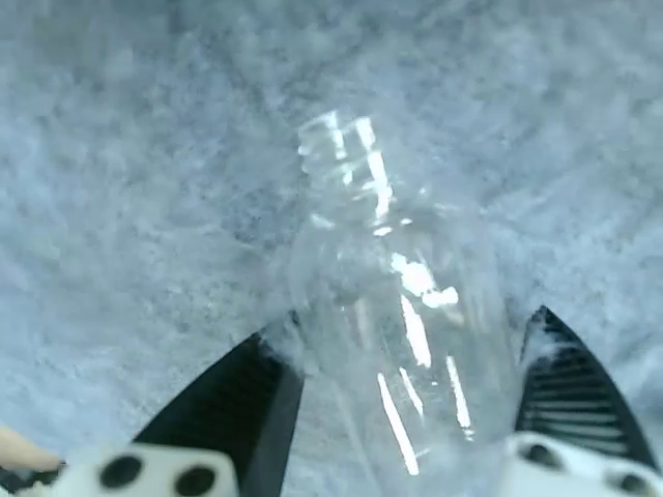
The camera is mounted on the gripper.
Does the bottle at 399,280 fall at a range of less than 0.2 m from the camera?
yep
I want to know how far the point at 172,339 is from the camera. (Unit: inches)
5.6
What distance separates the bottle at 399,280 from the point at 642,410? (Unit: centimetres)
8.4
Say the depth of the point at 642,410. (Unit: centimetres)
13.3
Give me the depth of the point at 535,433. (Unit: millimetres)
80
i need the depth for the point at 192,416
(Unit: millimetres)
90
